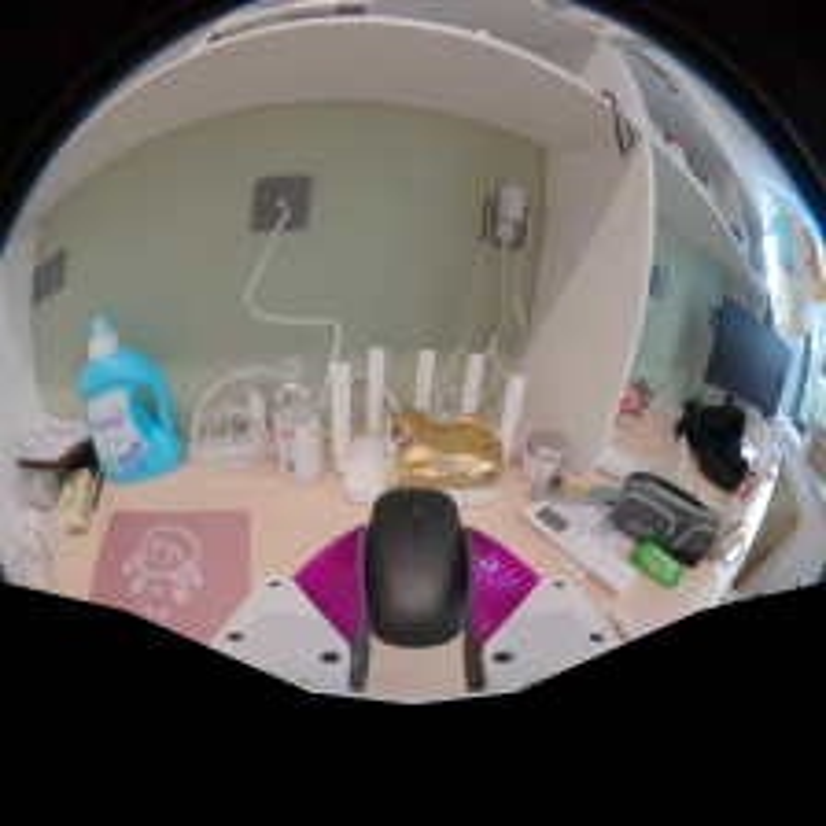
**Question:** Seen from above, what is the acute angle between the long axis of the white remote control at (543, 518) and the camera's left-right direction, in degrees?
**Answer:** 53 deg.

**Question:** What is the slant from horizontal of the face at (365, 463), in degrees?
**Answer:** 3 deg.

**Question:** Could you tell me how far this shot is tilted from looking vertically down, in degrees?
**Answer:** 62 deg.

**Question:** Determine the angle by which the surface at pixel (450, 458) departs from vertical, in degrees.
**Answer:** 30 deg.

